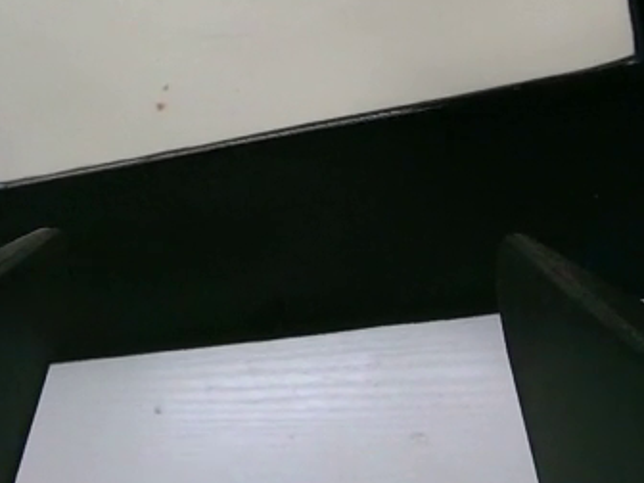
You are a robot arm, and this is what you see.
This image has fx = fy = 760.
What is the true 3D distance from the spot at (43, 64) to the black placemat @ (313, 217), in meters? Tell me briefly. distance from the spot at (43, 64) to the black placemat @ (313, 217) is roughly 0.105 m
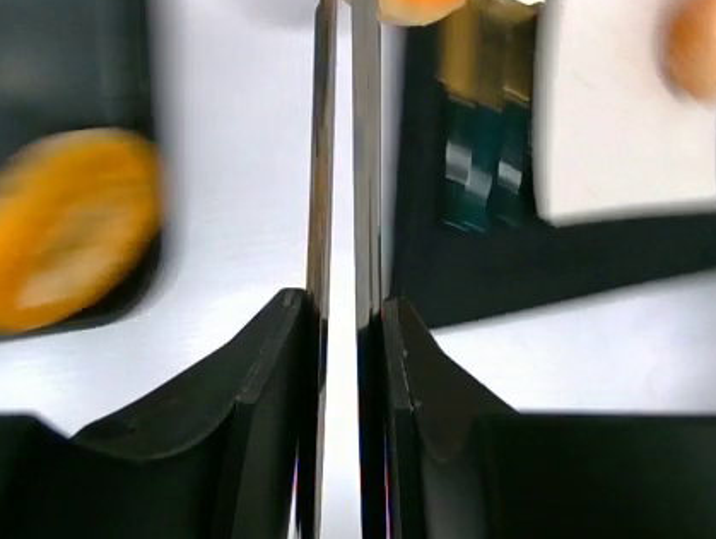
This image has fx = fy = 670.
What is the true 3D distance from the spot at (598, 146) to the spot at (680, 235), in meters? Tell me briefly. distance from the spot at (598, 146) to the spot at (680, 235) is roughly 0.145 m
